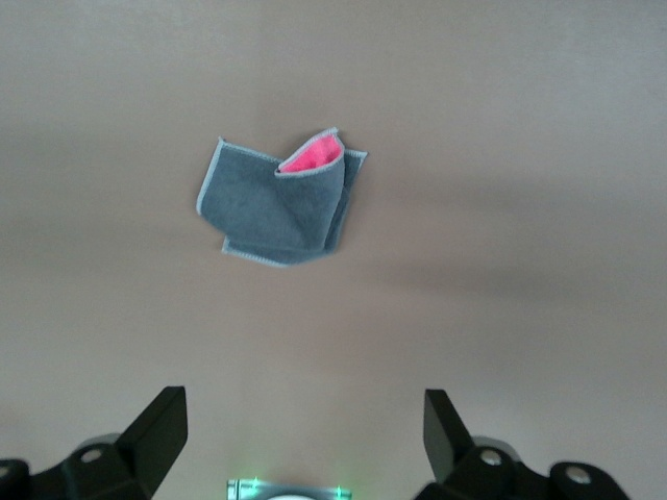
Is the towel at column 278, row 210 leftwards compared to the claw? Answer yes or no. yes
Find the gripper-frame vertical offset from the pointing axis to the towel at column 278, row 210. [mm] up: 71 millimetres
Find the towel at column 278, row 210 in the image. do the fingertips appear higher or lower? lower
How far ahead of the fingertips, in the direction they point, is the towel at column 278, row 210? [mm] 291 millimetres
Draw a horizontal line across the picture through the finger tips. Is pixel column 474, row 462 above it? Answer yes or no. no
